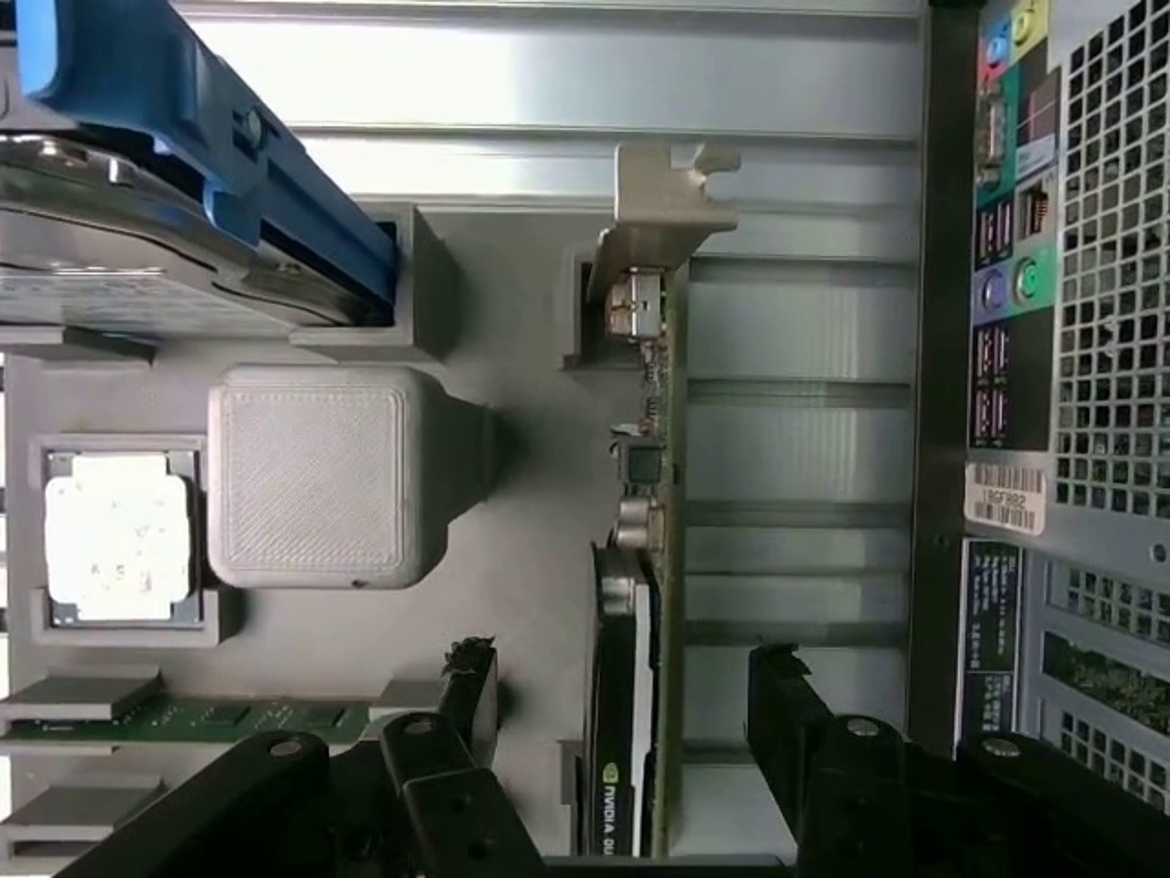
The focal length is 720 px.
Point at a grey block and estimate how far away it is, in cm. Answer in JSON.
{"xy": [331, 478], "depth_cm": 8.9}
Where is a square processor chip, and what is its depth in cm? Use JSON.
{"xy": [119, 533], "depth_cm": 21.4}
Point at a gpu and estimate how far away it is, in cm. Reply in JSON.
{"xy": [662, 549], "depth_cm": 15.2}
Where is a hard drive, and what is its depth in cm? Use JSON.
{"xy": [112, 240], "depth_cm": 10.8}
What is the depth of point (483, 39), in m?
0.231
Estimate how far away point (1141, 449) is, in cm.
15.2
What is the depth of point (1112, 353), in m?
0.161
